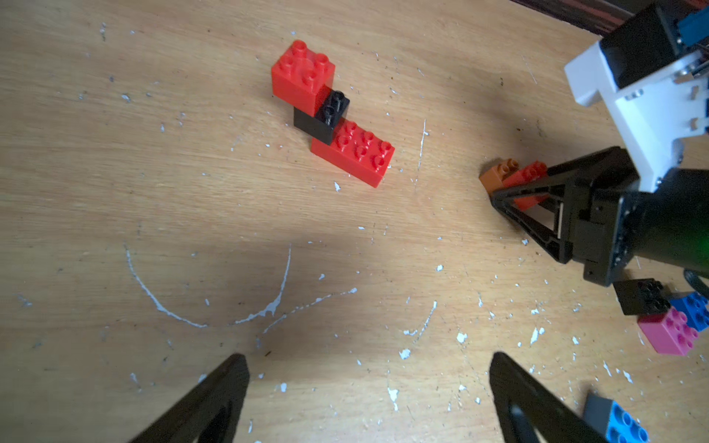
Query: sideways and vertical correction to aim the gripper at the longer red brick at (357,157) in centimetres?
Result: left: 0.4 centimetres and up: 4.3 centimetres
Query: sideways and vertical correction to aim the gripper at the orange-brown brick at (494,174) in centimetres?
Result: right: 12.5 centimetres and up: 2.0 centimetres
Query: sideways and vertical correction to aim the gripper at the red square brick at (300,72) in centimetres?
Result: left: 4.1 centimetres and up: 9.7 centimetres
Query: sideways and vertical correction to aim the gripper at the black brick at (325,114) in centimetres?
Result: left: 2.6 centimetres and up: 7.3 centimetres
Query: What's the forward offset of the orange-brown brick at (494,174) from the fingertips along the tool axis in centimetres?
Result: 16.9 centimetres
Query: What advance is still needed to bring the fingertips level with the black brick at (325,114) in centimetres?
Result: 12.8 centimetres
Query: how far do I still have to push forward to be even with the longer red brick at (357,157)
Measure in centimetres.
Result: 13.7 centimetres
